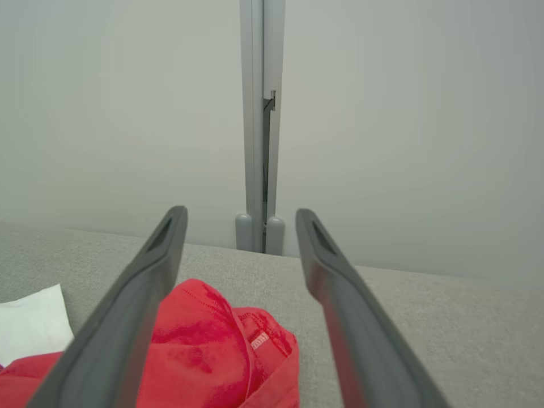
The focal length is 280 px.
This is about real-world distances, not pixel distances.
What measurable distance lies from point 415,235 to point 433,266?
90 millimetres

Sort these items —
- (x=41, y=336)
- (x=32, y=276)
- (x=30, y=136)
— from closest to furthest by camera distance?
1. (x=41, y=336)
2. (x=32, y=276)
3. (x=30, y=136)

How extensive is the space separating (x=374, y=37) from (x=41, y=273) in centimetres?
53.5

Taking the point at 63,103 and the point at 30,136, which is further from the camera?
the point at 30,136

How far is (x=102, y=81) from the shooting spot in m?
0.497

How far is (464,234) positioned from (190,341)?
0.558 m

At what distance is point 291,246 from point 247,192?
16.1cm

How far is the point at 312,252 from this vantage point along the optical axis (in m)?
0.088

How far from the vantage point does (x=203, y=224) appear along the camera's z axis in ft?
2.104

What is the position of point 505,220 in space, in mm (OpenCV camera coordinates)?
(421, 30, 529)

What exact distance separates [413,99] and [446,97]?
1.79 inches

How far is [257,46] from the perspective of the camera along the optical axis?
44.4cm

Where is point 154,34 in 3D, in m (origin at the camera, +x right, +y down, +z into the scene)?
(-0.200, -0.291, 0.446)

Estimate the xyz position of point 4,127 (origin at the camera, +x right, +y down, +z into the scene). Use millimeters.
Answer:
(-644, -186, 584)

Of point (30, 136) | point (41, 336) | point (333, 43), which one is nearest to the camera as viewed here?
point (41, 336)

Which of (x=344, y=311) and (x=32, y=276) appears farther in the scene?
(x=32, y=276)

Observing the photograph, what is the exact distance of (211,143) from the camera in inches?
21.02

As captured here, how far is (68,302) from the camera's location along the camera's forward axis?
24.1 centimetres

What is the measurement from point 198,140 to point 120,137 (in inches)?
6.96

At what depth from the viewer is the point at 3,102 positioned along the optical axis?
54.9 centimetres

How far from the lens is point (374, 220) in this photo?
22.49 inches

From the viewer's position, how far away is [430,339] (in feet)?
0.788

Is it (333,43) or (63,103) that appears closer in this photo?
(333,43)
